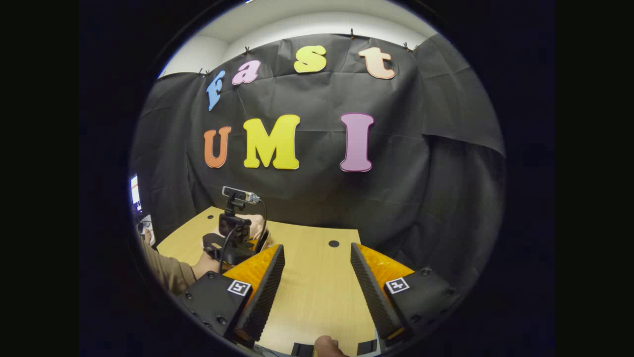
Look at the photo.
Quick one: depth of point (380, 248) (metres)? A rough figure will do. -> ~0.94 metres.
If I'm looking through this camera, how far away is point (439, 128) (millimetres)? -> ~608 millimetres.
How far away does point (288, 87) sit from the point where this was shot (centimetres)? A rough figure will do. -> ~69 centimetres.
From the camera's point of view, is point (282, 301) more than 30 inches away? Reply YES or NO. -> NO.
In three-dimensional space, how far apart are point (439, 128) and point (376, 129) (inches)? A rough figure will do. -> ~15 inches.
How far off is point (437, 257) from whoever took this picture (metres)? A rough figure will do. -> ~0.67 metres.
